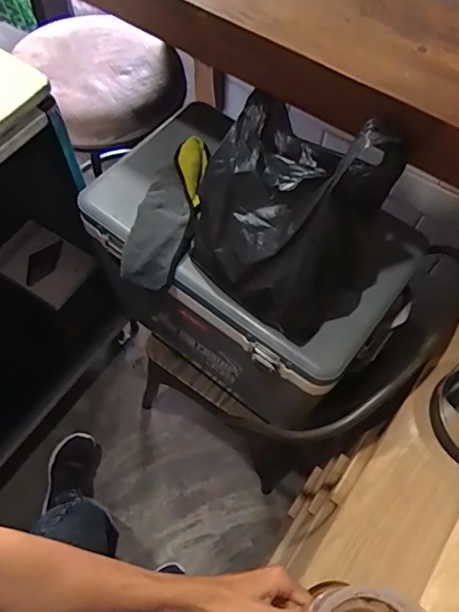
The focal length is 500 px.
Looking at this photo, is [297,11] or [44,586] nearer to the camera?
[44,586]

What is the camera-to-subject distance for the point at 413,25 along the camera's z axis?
0.556 meters

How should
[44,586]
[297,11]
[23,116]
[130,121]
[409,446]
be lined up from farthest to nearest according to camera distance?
[130,121] > [23,116] > [409,446] > [297,11] > [44,586]

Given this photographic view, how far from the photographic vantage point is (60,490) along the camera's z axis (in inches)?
47.35

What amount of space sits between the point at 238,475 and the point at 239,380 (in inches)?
17.46

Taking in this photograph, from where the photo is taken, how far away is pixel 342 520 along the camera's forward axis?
633mm

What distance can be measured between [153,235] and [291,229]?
8.67 inches

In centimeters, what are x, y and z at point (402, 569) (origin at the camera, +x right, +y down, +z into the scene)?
(21.2, 32.4, 60.3)

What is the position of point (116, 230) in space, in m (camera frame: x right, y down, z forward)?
(-0.172, -0.114, 0.763)

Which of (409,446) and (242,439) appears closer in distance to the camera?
(409,446)

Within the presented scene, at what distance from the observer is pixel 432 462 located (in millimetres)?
663

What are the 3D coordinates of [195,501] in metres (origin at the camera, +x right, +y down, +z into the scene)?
(-0.089, 0.511, 1.298)

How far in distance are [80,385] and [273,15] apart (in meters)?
1.063

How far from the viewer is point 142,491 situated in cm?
129.7

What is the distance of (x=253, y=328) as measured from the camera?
2.305 ft

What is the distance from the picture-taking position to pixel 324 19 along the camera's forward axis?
573 mm

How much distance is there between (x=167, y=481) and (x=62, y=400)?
34.8cm

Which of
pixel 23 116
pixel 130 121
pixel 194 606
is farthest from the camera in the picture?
pixel 130 121

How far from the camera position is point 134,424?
1.378 m

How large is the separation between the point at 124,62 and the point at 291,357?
72.3 cm

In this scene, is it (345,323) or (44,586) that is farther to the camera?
(345,323)

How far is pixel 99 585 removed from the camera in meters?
0.451

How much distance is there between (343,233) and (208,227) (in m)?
0.178
